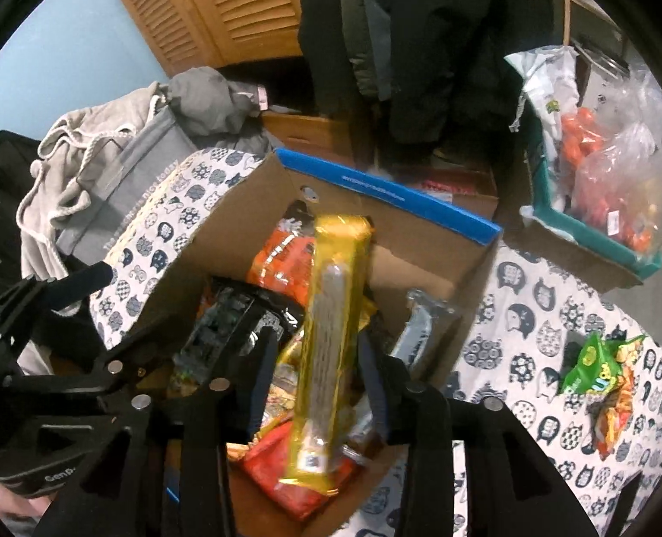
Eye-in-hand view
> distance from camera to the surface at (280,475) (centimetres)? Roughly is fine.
18
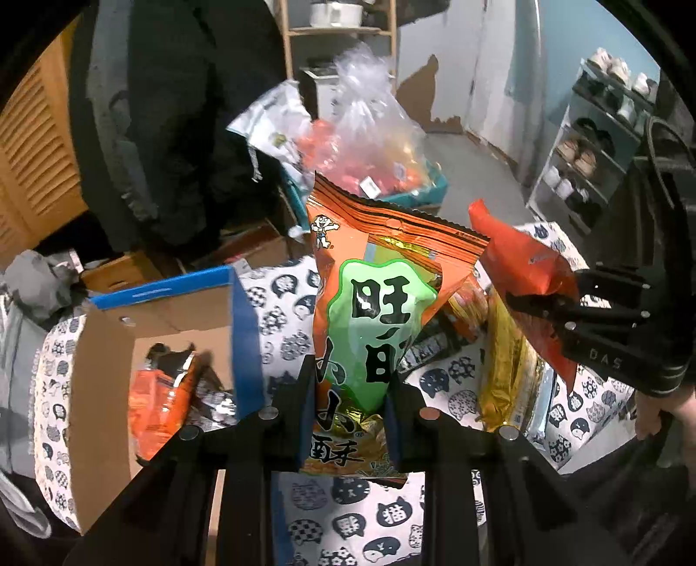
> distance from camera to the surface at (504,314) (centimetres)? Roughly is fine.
32
